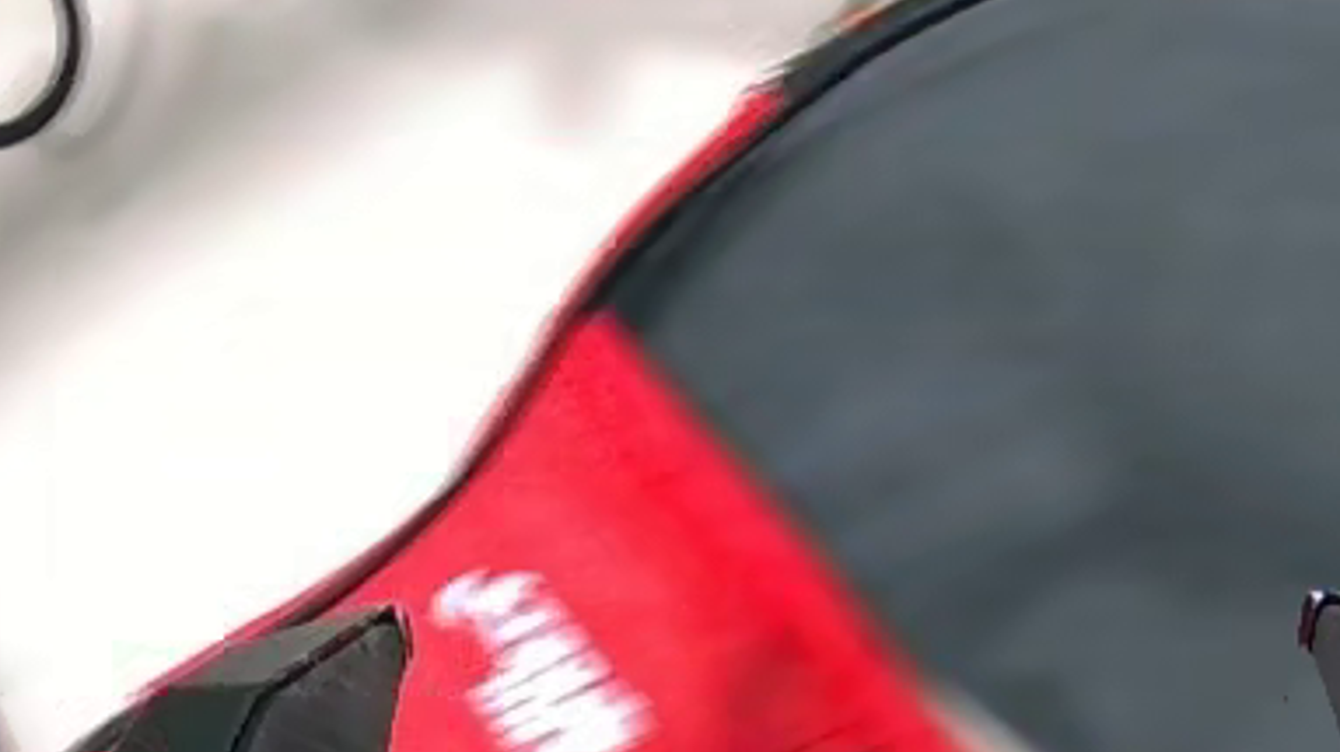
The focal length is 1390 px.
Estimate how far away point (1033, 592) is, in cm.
19.1
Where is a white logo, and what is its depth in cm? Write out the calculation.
Position in the image: (554, 701)
Endpoints: (479, 716), (580, 630)
Apparent span = sqrt((580 - 479)^2 + (716 - 630)^2) = 133 px
True span ≈ 1.9 cm
Depth = focal length * true span / apparent span = 1390 * 1.9 / 133 = 19.9 cm
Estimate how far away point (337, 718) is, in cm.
8.8
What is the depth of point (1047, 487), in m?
0.20
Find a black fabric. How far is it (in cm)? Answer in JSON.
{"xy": [1026, 389], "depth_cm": 20.6}
